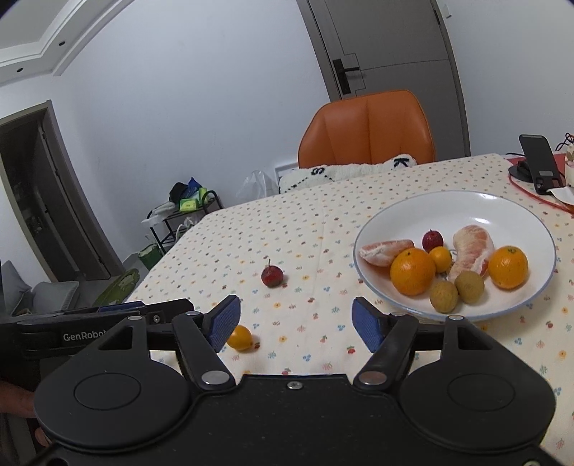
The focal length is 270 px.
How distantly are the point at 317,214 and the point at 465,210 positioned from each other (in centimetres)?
24.1

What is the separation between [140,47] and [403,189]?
7.325 ft

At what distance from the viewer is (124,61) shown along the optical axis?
4.938 ft

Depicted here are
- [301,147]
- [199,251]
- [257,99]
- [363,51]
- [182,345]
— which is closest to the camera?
[182,345]

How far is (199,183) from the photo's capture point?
1988 mm

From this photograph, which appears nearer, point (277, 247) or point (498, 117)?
point (277, 247)

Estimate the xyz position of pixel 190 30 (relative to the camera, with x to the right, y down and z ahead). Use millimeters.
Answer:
(-744, -1471, 1373)

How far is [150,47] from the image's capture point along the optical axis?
56.94 inches

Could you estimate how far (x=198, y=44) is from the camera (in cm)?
143.1

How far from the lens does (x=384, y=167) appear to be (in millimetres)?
728

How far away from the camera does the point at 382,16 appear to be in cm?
117.1

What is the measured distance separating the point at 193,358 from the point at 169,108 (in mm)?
2134

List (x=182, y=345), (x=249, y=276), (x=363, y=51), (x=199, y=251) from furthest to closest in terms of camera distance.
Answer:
(x=363, y=51) → (x=199, y=251) → (x=249, y=276) → (x=182, y=345)

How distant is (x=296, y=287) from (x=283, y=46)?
5.513 feet

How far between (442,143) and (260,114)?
1237mm

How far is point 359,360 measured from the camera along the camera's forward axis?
191 mm

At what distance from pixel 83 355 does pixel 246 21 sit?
194.5cm

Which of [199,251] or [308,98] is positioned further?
[308,98]

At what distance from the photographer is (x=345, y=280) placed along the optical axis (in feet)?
0.925

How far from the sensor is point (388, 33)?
4.024ft

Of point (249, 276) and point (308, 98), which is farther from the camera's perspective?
point (308, 98)

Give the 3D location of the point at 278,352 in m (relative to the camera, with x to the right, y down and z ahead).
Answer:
(-0.015, 0.103, 0.223)

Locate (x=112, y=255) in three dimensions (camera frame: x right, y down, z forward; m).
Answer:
(-1.896, 0.190, 2.324)
